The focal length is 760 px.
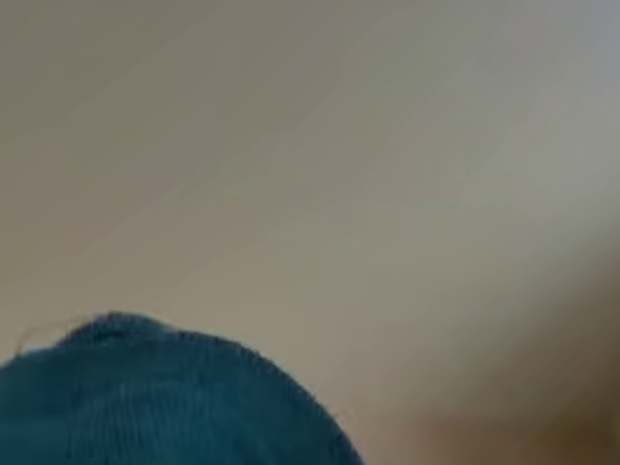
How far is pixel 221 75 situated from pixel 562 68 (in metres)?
0.301

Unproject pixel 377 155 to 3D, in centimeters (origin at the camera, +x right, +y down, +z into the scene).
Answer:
(5.7, -6.7, 68.3)

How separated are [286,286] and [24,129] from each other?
0.294 meters

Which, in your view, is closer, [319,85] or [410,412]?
[319,85]

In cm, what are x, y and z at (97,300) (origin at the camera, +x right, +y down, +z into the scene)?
(-19.6, 6.2, 67.6)

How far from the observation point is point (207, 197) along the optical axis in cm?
65.2

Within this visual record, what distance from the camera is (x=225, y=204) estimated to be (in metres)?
0.661

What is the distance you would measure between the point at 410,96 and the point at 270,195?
0.143 meters

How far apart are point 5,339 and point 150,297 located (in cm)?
14.0

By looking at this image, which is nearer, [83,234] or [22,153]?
[22,153]

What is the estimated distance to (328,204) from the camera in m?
0.698

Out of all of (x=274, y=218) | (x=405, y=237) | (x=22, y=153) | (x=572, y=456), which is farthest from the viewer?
(x=572, y=456)

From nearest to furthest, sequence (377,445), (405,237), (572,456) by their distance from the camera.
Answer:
(405,237) < (377,445) < (572,456)

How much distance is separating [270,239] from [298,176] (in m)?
0.068

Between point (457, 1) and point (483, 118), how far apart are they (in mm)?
118

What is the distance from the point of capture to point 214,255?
690mm

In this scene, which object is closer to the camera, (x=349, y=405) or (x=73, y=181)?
(x=73, y=181)

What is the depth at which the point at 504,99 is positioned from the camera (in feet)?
2.267

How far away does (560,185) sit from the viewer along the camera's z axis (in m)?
0.776

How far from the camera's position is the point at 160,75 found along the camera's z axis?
57.3 centimetres

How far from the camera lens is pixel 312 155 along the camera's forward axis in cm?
66.1

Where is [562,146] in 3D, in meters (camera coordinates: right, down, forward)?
(0.231, -0.079, 0.745)

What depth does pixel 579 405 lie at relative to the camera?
102.5 centimetres
